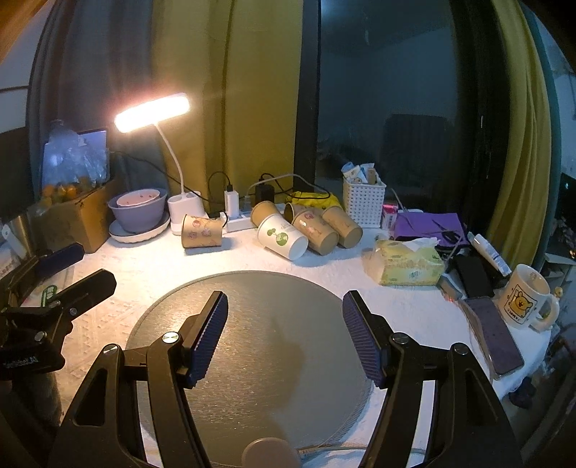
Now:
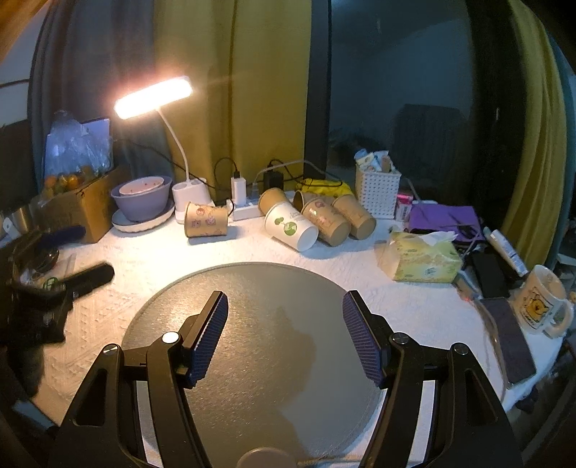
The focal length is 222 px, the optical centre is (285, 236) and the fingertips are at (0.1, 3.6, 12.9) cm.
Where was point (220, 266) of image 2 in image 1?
[216, 275]
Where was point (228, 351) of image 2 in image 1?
[228, 352]
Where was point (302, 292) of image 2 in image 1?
[295, 298]
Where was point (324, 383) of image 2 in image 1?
[319, 378]
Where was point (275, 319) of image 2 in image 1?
[271, 322]
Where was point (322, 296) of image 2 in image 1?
[314, 301]
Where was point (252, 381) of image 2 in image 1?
[251, 378]
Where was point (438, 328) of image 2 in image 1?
[424, 327]
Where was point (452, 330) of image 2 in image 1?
[438, 328]
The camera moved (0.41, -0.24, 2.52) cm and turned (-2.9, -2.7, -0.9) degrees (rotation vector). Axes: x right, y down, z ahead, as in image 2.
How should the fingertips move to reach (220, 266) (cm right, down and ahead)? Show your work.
Match in image 1: (216, 275)
Lens distortion: small
Corrected for the turn = (216, 275) rotated by (2.9, 2.7, 0.9) degrees = (227, 262)
Shift in x = 227 - 220 = 7 px, too small to triangulate
Depth ≈ 35.2 cm
Right of the camera ≈ -10.7 cm
Down from the camera ≈ 5.0 cm
From the fingertips = (right, down, depth) - fingertips = (-10.7, 5.0, 35.2) - (0.1, 3.6, 12.9) = (-10.8, 1.4, 22.3) cm
Between the fingers? no
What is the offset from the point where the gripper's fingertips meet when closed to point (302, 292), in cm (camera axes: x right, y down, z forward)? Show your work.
Match in image 1: (295, 298)
Lens distortion: small
Corrected for the turn = (295, 298) rotated by (2.9, 2.7, 0.9) degrees = (304, 286)
Shift in y = 286 - 292 = -6 px, too small to triangulate
Depth ≈ 30.5 cm
Right of the camera ≈ 2.4 cm
Down from the camera ≈ 8.0 cm
From the fingertips = (right, down, depth) - fingertips = (2.4, 8.0, 30.5) - (0.1, 3.6, 12.9) = (2.3, 4.4, 17.6) cm
Between the fingers? no
